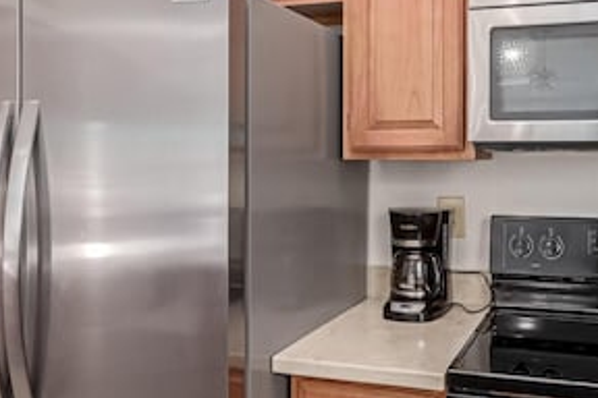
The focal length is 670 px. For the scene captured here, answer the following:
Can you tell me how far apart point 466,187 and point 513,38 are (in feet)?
1.96

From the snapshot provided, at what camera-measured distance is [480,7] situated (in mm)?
1638

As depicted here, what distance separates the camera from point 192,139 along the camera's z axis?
57.8 inches

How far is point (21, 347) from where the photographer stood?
1642 mm

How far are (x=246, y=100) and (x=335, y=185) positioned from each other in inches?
21.9

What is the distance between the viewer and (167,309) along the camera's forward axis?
1.52 metres

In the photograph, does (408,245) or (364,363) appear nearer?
(364,363)

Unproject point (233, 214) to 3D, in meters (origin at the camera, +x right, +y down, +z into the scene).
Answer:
(-0.13, 0.03, 1.45)

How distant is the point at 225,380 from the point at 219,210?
14.0 inches

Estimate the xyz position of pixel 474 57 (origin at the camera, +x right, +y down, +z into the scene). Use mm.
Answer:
(452, -366, 1654)

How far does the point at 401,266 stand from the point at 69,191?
0.88 meters

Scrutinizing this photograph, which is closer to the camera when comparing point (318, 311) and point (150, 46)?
point (150, 46)

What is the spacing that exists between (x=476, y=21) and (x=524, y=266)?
0.72 m

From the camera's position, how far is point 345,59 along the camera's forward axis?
1.86 metres

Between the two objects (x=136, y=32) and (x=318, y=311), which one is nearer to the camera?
(x=136, y=32)

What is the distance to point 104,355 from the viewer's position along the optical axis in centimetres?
160

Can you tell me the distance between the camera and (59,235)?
5.30 feet

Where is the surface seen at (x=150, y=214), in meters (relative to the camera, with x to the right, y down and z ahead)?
(-0.31, 0.03, 1.52)

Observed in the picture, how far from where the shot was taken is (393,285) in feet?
6.37

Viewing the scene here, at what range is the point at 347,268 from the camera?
6.72 ft

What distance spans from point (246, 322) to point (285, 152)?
41 cm
